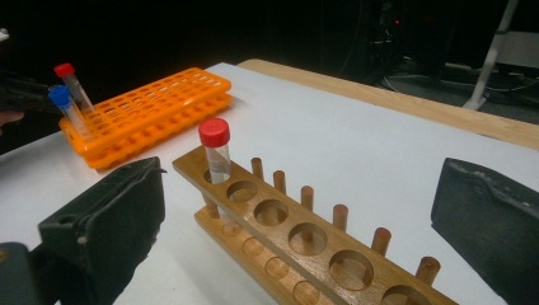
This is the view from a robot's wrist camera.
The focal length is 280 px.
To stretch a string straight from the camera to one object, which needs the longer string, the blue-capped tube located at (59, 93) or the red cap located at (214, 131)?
the blue-capped tube
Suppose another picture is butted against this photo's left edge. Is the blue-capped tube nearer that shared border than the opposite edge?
yes
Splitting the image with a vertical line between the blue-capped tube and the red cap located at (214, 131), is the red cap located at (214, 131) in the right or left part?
right
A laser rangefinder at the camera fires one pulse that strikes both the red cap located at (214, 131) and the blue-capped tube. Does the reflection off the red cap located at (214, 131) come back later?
no
